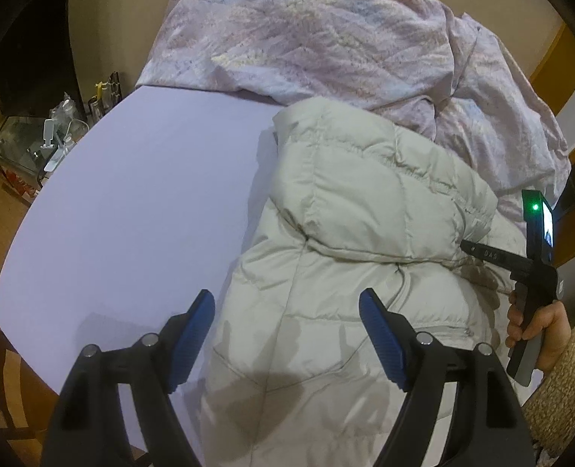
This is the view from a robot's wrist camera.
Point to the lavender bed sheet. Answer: x=138, y=199
